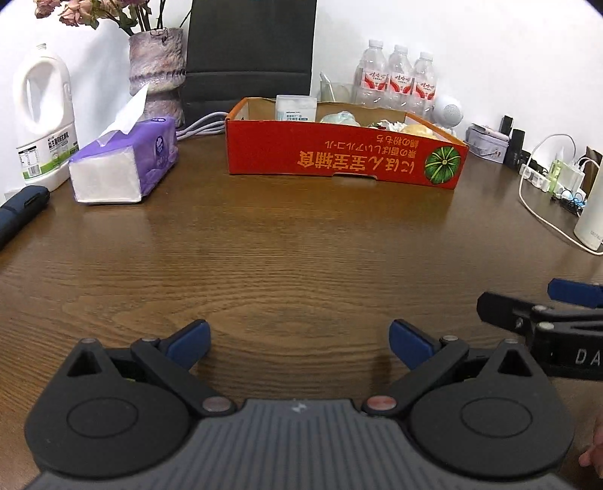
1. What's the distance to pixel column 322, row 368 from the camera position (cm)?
14.3 cm.
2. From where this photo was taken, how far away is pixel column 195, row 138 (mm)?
468 mm.
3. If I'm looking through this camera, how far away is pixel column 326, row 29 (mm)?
480 mm.
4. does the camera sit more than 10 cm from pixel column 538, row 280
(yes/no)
Yes.
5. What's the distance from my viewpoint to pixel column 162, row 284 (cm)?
18.1 cm.
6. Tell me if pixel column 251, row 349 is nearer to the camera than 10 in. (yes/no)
Yes.
